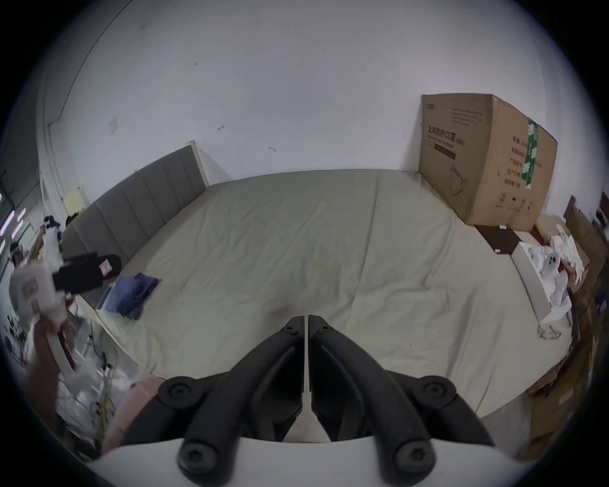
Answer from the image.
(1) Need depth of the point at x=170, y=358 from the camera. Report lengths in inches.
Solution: 11.2 in, roughly.
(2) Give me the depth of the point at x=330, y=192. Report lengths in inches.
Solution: Estimated at 30.7 in.
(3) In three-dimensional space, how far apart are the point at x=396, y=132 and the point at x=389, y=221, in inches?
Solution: 27.3 in or so.
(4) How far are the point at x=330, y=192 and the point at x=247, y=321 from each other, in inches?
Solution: That's roughly 24.8 in.
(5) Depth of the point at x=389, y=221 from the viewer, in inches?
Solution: Roughly 22.2 in.
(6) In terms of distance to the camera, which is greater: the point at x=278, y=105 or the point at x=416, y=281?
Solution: The point at x=278, y=105, by depth.
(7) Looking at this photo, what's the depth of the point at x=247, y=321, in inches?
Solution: Close to 14.1 in.
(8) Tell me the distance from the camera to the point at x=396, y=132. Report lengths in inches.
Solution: Its depth is about 33.2 in.
